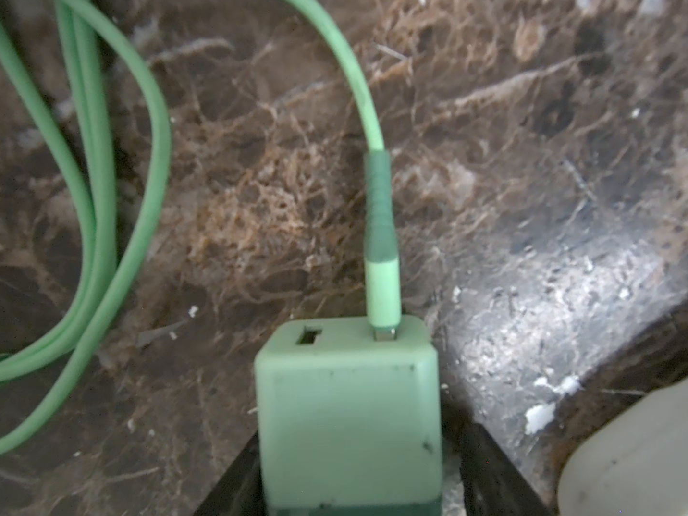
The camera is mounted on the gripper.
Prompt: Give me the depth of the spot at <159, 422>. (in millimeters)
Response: 102 millimeters

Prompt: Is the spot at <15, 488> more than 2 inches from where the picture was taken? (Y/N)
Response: Y

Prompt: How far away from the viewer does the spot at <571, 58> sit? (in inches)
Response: 3.0 inches

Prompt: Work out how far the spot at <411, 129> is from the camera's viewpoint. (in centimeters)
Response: 8.2 centimeters

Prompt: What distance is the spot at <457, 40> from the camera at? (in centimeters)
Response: 7.8 centimeters

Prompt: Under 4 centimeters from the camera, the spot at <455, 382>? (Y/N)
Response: N

